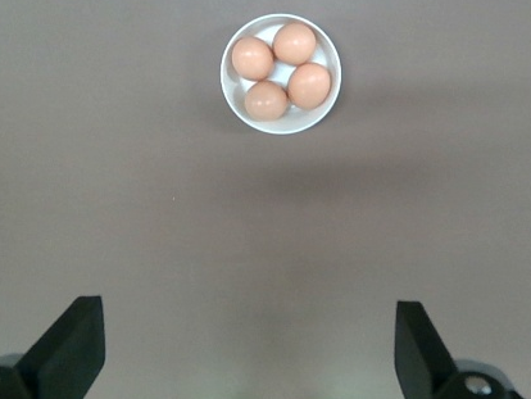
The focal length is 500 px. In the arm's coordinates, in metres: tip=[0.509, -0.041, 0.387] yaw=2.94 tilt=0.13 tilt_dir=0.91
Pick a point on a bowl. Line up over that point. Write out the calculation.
Bowl: pixel (299, 119)
Spot straight below the gripper: (292, 106)
Offset right in the image ~ 0.008 m
Offset up in the image ~ -0.012 m
Image right, in the arm's axes = (cos(yaw), sin(yaw)) = (cos(2.94), sin(2.94)) = (-0.980, 0.200)
Image up, in the arm's axes = (-sin(yaw), cos(yaw)) = (-0.200, -0.980)
Move = offset right * image right + offset up * image up = 0.008 * (-0.980, 0.200) + (-0.012) * (-0.200, -0.980) = (-0.005, 0.013) m
Goal = tip + move = (0.509, -0.041) + (-0.005, 0.013) = (0.504, -0.028) m
Distance to move = sqrt((-0.005)**2 + 0.013**2) = 0.014 m
Lined up to begin with (within 0.02 m)? 0.014 < 0.02, so yes
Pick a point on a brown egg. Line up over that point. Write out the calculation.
Brown egg: pixel (311, 81)
Spot straight below the gripper: (292, 106)
Offset right in the image ~ 0.019 m
Offset up in the image ~ 0.029 m
Image right, in the arm's axes = (cos(yaw), sin(yaw)) = (cos(2.94), sin(2.94)) = (-0.980, 0.200)
Image up, in the arm's axes = (-sin(yaw), cos(yaw)) = (-0.200, -0.980)
Move = offset right * image right + offset up * image up = 0.019 * (-0.980, 0.200) + 0.029 * (-0.200, -0.980) = (-0.024, -0.025) m
Goal = tip + move = (0.509, -0.041) + (-0.024, -0.025) = (0.485, -0.066) m
Distance to move = sqrt((-0.024)**2 + (-0.025)**2) = 0.035 m
Lined up to begin with (within 0.02 m)? 0.035 >= 0.02, so no
